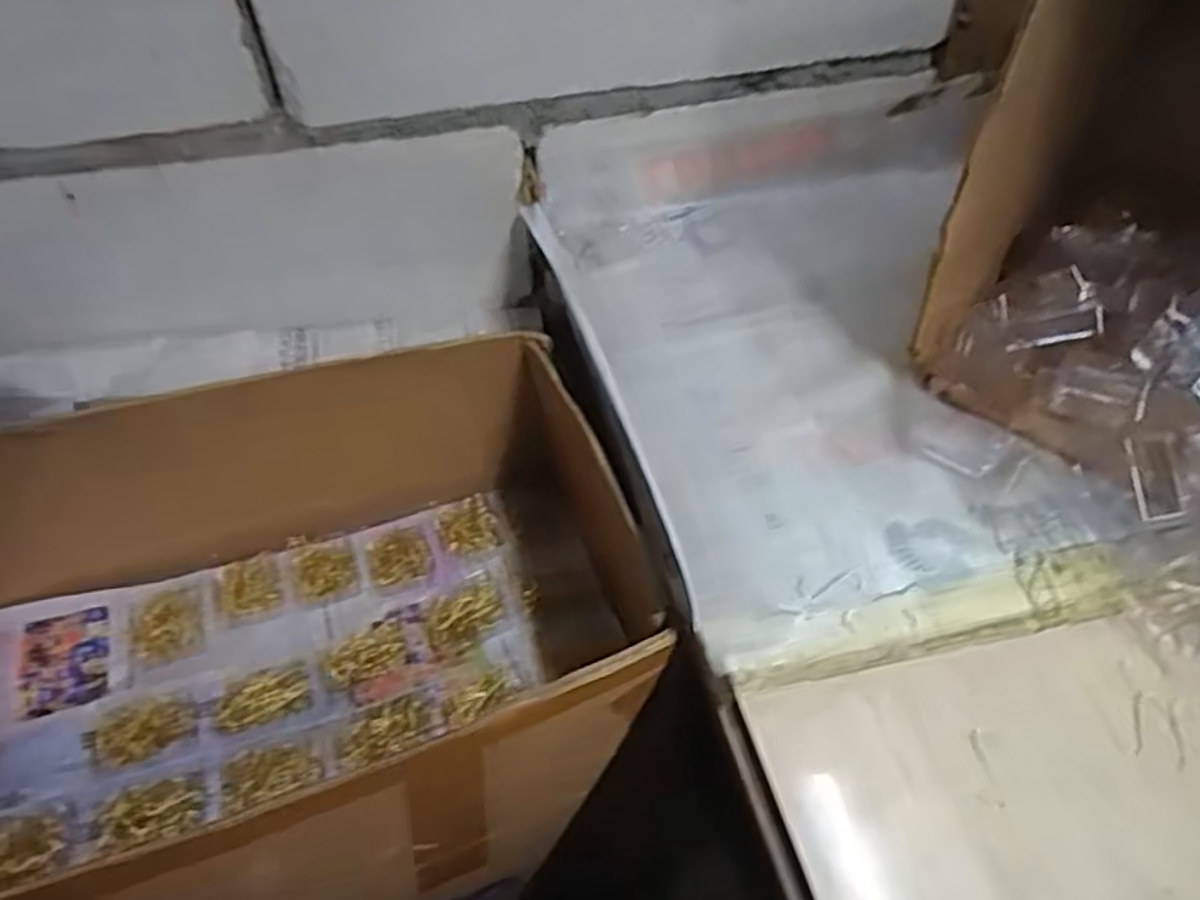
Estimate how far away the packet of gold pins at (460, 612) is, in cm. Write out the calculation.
Edges: (425, 638), (505, 598)
Actual size ≈ 7.7 cm
Apparent size = sqrt((505 - 425)^2 + (638 - 598)^2) = 89 px
Focal length ≈ 820 px
Depth = focal length * actual size / apparent size = 820 * 7.7 / 89 = 70.9 cm
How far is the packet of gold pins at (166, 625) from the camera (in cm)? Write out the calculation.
Edges: (166, 588), (166, 664)
Actual size ≈ 6.5 cm
Apparent size = 664 - 588 = 76 px
Depth = focal length * actual size / apparent size = 820 * 6.5 / 76 = 70.1 cm
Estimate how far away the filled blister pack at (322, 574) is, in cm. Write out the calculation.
Edges: (288, 576), (358, 566)
Actual size ≈ 6.4 cm
Apparent size = sqrt((358 - 288)^2 + (576 - 566)^2) = 71 px
Depth = focal length * actual size / apparent size = 820 * 6.4 / 71 = 73.9 cm
